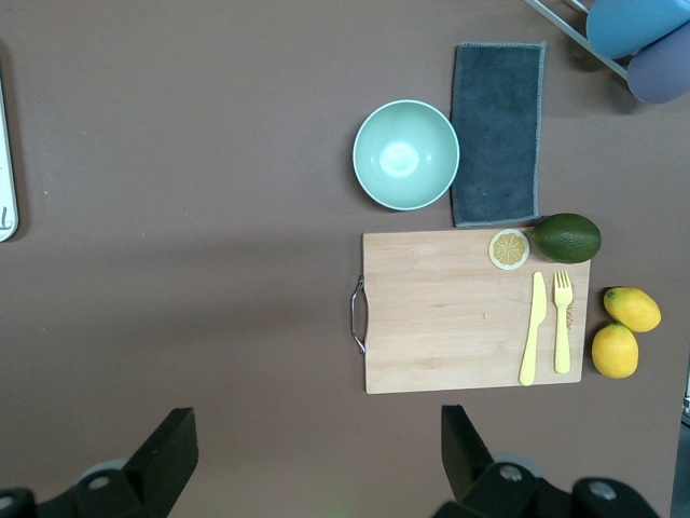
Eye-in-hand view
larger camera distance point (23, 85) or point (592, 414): point (592, 414)
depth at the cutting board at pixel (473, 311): 0.597 metres
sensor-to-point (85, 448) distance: 0.610 metres
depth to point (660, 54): 0.466 metres
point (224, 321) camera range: 0.590 metres
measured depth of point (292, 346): 0.602 metres
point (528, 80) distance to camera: 0.553 metres
